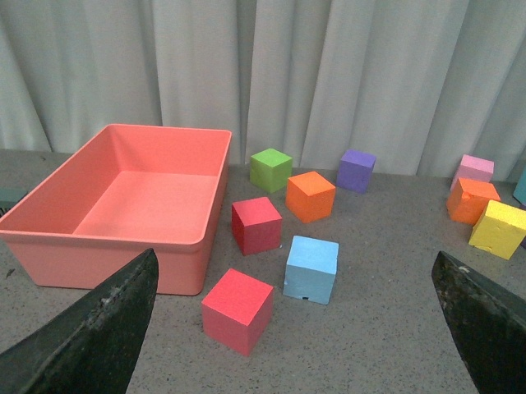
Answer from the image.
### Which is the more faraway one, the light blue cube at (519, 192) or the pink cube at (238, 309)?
the light blue cube

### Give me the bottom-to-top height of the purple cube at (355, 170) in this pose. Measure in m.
0.066 meters

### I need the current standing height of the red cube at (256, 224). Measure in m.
0.064 meters

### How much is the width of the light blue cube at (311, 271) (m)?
0.060 meters

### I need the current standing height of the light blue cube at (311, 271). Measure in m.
0.062 meters

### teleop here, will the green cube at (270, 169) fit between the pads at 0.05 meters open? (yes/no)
no

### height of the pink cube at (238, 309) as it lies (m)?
0.060 meters

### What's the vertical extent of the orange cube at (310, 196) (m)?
0.064 meters

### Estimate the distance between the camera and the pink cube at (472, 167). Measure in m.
0.646 meters

